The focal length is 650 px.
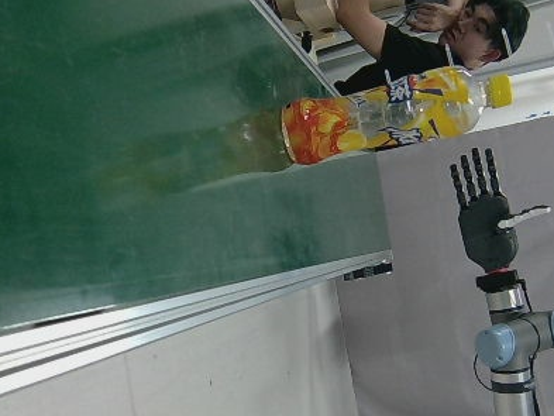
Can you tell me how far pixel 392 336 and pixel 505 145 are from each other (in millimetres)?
578

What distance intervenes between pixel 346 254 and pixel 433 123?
0.272 meters

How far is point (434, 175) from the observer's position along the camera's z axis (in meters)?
1.702

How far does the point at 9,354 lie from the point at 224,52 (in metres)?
0.331

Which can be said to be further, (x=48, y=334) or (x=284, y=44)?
(x=284, y=44)

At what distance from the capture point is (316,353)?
4.663 feet

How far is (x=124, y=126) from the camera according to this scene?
1.018ft

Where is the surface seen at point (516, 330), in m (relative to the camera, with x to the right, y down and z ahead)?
(0.455, 0.232, 1.205)

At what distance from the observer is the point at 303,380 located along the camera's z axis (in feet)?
4.231

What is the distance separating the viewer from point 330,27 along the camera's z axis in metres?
2.068

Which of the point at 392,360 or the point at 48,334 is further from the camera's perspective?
the point at 392,360

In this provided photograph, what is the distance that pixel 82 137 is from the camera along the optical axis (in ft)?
0.890

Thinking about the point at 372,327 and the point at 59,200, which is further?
the point at 372,327

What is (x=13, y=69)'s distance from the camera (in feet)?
0.771

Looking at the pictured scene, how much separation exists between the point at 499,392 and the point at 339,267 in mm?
598

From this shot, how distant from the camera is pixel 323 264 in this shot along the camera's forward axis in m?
0.722

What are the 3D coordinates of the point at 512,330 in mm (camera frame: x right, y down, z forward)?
(442, 230, 1194)

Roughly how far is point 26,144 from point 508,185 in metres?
1.576

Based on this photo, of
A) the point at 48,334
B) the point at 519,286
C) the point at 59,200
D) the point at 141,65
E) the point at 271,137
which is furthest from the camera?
the point at 519,286

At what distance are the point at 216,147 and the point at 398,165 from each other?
1.343 metres

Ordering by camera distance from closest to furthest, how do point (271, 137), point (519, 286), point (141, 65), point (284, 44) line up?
point (141, 65), point (271, 137), point (284, 44), point (519, 286)

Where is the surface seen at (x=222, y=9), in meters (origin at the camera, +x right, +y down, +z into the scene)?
(-0.041, -0.149, 0.503)

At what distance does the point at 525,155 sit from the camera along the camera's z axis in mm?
1643
